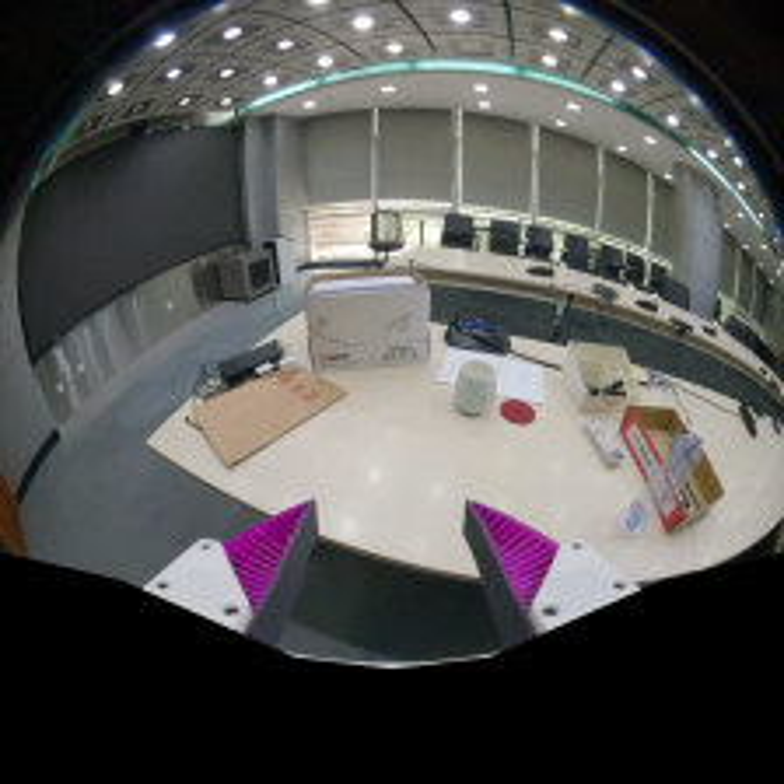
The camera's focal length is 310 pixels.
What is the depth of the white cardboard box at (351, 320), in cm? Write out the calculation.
Real size ≈ 30.2 cm
Edges: (310, 324), (428, 315)
Apparent size = √((428 − 310)² + (324 − 315)²) = 118 px
Distance from the camera = focal length × real size / apparent size = 310 × 30.2 / 118 = 79.3 cm
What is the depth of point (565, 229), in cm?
431.9
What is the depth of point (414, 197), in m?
4.483
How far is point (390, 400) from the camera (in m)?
0.727
